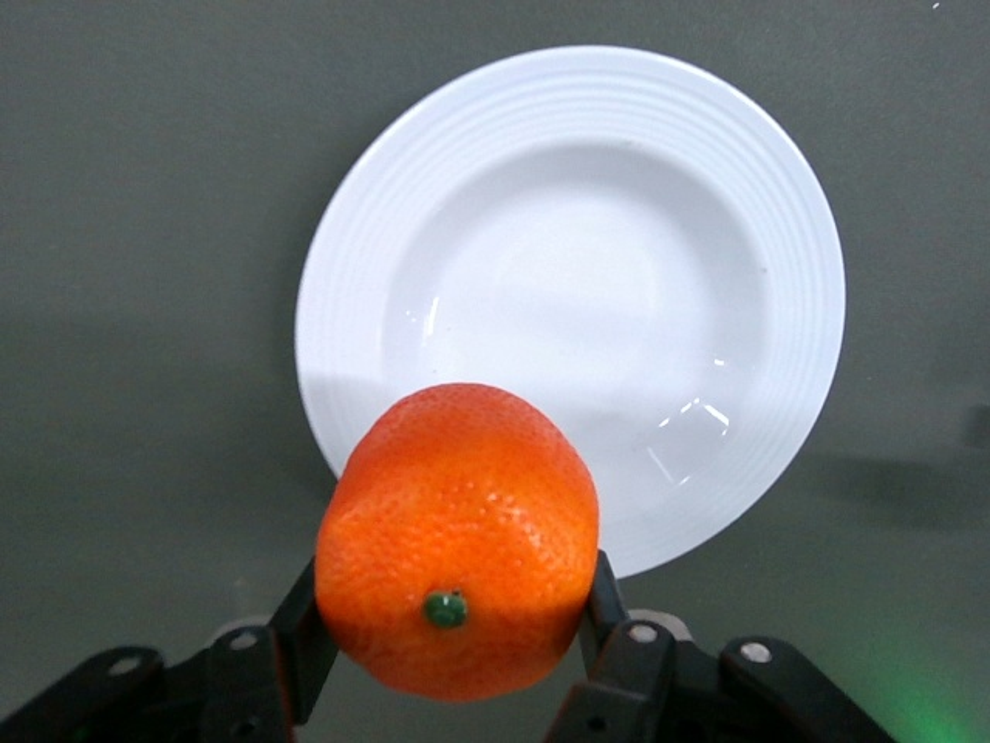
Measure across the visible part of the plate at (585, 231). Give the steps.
Actual size ≈ 21.5 cm
Opposite edges: (331, 202), (830, 383)
Size in the image = √((830 - 331)² + (383 - 202)²) = 531 px
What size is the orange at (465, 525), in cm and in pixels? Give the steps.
Actual size ≈ 6.8 cm
Opposite edges: (410, 692), (510, 394)
Size in the image = √((510 - 410)² + (692 - 394)²) = 314 px
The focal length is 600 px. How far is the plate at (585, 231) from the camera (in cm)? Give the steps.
Distance from the camera = focal length · actual size / size in the image = 600 · 21.5 / 531 = 24.3 cm
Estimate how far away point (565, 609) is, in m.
0.12
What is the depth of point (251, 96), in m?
0.22
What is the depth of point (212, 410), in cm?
26.2
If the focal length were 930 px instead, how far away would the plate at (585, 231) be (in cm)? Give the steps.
Distance from the camera = focal length · actual size / size in the image = 930 · 21.5 / 531 = 37.7 cm
